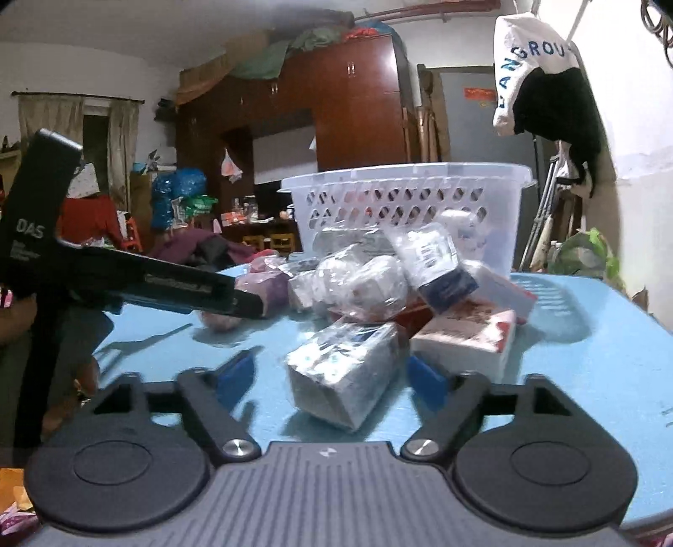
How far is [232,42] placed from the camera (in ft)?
8.650

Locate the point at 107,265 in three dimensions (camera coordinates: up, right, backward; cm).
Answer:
(0.7, -9.7, -11.0)

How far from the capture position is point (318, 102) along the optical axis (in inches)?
95.41

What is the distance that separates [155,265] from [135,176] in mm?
3937

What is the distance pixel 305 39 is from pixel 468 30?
1.607 metres

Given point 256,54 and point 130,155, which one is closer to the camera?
point 256,54

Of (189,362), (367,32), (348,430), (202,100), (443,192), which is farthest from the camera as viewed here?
(202,100)

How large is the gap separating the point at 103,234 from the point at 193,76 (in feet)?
7.115

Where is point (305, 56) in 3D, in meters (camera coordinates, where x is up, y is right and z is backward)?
(2.071, -0.246, -2.344)

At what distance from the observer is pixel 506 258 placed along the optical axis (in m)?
0.276

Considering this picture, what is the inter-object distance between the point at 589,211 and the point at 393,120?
165.6 centimetres

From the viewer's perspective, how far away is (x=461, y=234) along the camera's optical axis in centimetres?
27.5

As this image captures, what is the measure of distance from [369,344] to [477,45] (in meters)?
3.328

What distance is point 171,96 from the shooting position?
3356 millimetres

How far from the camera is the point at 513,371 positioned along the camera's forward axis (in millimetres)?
163

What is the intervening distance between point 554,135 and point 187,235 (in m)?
1.573

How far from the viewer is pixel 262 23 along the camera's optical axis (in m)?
2.668

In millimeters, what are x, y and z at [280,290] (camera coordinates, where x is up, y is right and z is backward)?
(-8, -45, -273)

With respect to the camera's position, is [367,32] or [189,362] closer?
[189,362]

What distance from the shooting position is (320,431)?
5.37 inches

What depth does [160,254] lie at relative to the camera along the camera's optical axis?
1.177 m

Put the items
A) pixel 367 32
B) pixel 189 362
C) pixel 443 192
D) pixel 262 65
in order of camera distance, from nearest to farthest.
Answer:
pixel 189 362
pixel 443 192
pixel 367 32
pixel 262 65

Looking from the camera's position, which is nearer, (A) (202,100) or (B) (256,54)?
(B) (256,54)
